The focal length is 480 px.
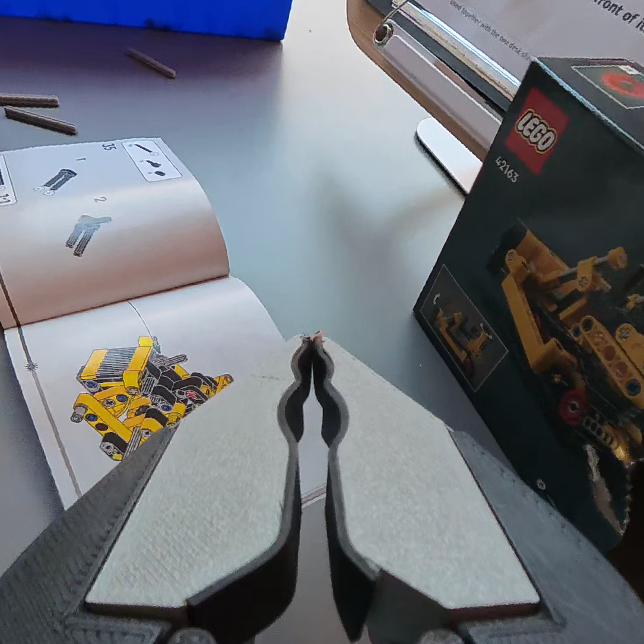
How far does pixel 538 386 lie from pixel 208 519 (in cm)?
15.3

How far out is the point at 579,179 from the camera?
160 millimetres

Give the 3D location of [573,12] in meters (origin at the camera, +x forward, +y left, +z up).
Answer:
(0.247, -0.116, 0.140)

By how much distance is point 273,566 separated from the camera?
6.5 centimetres

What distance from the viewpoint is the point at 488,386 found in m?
0.21

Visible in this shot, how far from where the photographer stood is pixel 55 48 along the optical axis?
1.148ft

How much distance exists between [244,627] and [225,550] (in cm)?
1.2

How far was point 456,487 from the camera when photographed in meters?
0.08

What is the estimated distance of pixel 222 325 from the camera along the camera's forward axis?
0.677 ft

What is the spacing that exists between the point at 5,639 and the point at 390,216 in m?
0.29

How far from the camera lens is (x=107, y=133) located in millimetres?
300

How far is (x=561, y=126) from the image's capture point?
0.532 feet

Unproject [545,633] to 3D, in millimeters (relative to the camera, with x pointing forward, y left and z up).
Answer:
(57, -29, -40)

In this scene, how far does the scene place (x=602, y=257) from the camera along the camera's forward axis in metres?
0.15

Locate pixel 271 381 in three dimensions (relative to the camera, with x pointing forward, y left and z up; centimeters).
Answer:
(11.0, 1.2, -1.5)
